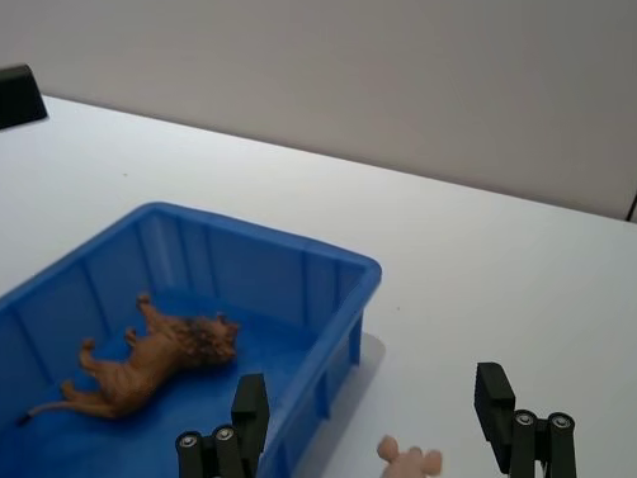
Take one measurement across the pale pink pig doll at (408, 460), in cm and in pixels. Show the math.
Real size ≈ 2.7 cm
Edge pixels: (383, 460), (442, 460)
Apparent size = 442 - 383 = 59 px
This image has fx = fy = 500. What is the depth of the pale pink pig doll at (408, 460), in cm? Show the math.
Distance from the camera = focal length · real size / apparent size = 500 · 2.7 / 59 = 22.9 cm
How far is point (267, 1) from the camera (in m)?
0.514
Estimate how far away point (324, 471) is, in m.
0.271
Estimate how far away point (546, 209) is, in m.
0.498
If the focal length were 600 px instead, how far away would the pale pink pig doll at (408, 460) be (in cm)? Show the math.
Distance from the camera = focal length · real size / apparent size = 600 · 2.7 / 59 = 27.5 cm
